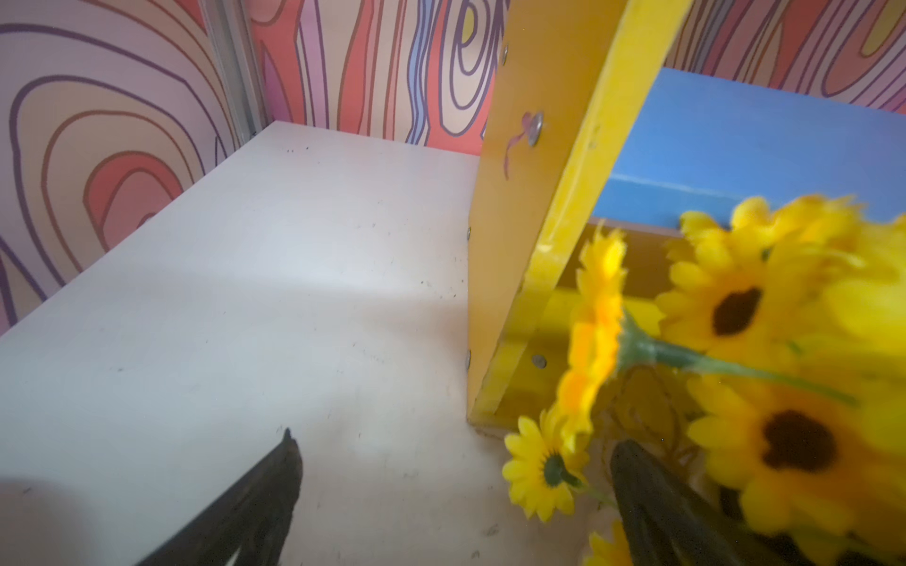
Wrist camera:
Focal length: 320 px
To line the gripper up with the blue board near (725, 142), it should move 10.0 centimetres right and 7.7 centimetres up.
To be level with the blue board, the gripper must still advance 6.3 centimetres.
